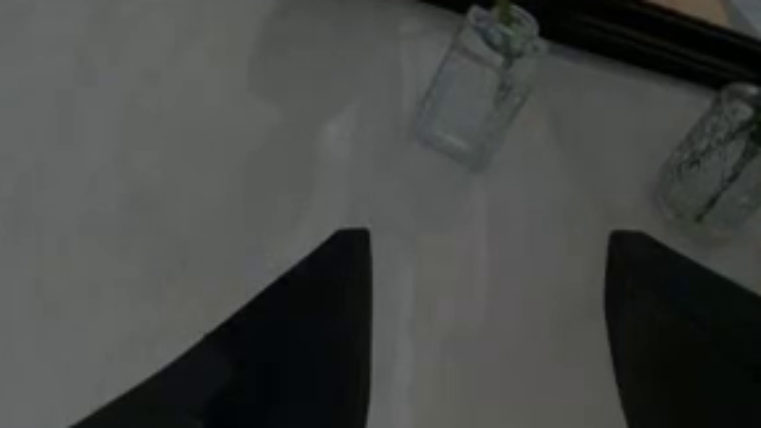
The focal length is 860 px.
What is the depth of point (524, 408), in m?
0.421
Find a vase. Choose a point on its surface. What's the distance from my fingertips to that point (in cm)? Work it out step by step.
Where the fingertips would meet: pixel (499, 275), depth ≈ 11.0 cm
Vase: pixel (482, 83), depth ≈ 48.5 cm
Forward = object depth - fingertip depth = 48.5 - 11.0 = 37.5 cm
Right of the fingertips ≈ 2.5 cm
Down from the fingertips ≈ -4.3 cm
Total distance = sqrt(forward^2 + right^2 + down^2) = sqrt(37.5^2 + 2.5^2 + (-4.3)^2) = 37.8 cm
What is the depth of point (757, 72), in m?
0.698
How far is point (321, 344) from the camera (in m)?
0.074
